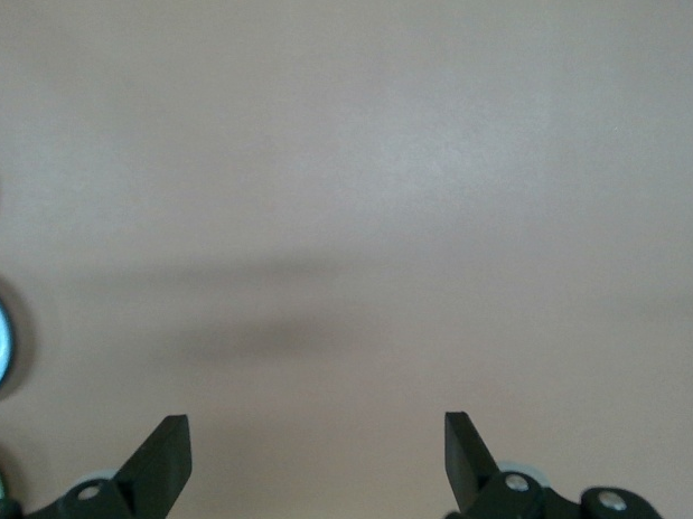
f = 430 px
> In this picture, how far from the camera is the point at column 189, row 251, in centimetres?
The z-distance from the camera to the point at column 189, row 251 is 55.0 centimetres.
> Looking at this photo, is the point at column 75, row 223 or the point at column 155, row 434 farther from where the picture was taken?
Seen from the camera, of the point at column 75, row 223 and the point at column 155, row 434 the further one is the point at column 75, row 223.
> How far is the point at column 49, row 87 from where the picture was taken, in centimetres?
The z-distance from the camera to the point at column 49, row 87 is 52.6 centimetres.
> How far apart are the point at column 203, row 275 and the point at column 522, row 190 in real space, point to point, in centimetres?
distance from the point at column 203, row 275 to the point at column 522, row 190 is roughly 41.3 centimetres
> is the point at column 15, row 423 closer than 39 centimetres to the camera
no
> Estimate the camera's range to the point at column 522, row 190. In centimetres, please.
The distance between the lens and the point at column 522, row 190 is 52.9 centimetres.
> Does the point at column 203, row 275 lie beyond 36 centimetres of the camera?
yes
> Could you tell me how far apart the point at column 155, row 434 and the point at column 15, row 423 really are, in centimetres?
The segment joining the point at column 155, row 434 and the point at column 15, row 423 has a length of 62.6 centimetres.
